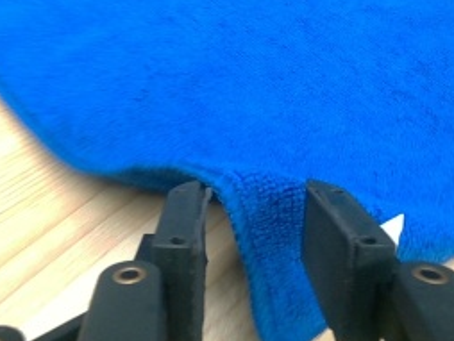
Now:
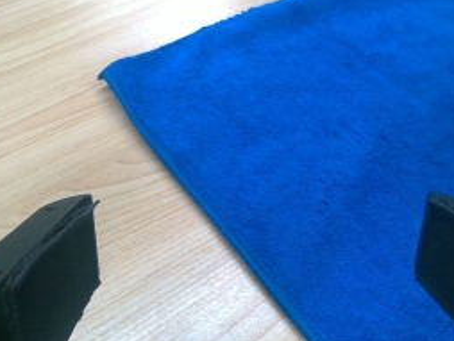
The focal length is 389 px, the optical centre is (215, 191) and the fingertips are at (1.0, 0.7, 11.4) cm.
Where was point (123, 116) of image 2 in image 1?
out of view
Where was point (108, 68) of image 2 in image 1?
out of view
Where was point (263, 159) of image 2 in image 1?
[82, 46]
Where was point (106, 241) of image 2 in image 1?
out of view
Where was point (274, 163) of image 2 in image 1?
[94, 50]
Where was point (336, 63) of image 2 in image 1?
out of view
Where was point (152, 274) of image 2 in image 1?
out of view
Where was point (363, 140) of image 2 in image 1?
[200, 27]
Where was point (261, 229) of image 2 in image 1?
[67, 115]
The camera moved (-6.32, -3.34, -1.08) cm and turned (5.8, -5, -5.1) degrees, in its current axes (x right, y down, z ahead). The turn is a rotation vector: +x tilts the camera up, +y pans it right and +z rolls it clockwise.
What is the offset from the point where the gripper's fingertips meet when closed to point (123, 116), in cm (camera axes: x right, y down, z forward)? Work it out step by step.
In image 1: out of view, so can't triangulate
Depth by eye ≈ 22.2 cm
Right of the camera = (x - centre x) * depth / focal length = (123 - 215) * 22.2 / 389 = -5.3 cm
Down from the camera = (y - centre y) * depth / focal length = (116 - 191) * 22.2 / 389 = -4.3 cm
Offset = (right, down, depth) - fingertips = (-5.3, -4.3, 22.2) - (1.0, 0.7, 11.4) = (-6.3, -5.0, 10.8) cm
Between the fingers? no
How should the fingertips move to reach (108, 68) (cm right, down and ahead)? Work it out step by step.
In image 1: out of view, so can't triangulate
Depth by eye ≈ 23.0 cm
Right of the camera = (x - centre x) * depth / focal length = (108 - 215) * 23.0 / 389 = -6.3 cm
Down from the camera = (y - centre y) * depth / focal length = (68 - 191) * 23.0 / 389 = -7.3 cm
Offset = (right, down, depth) - fingertips = (-6.3, -7.3, 23.0) - (1.0, 0.7, 11.4) = (-7.3, -8.0, 11.6) cm
Between the fingers? no
